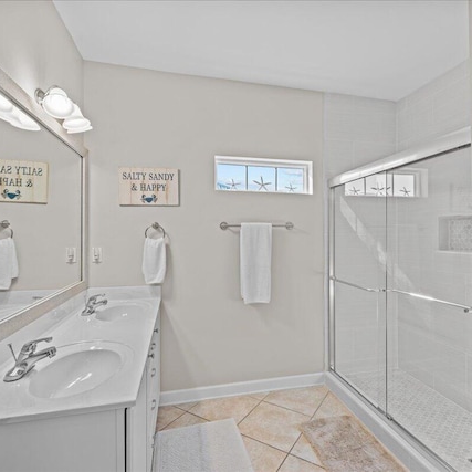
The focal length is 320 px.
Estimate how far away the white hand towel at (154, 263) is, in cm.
232.2
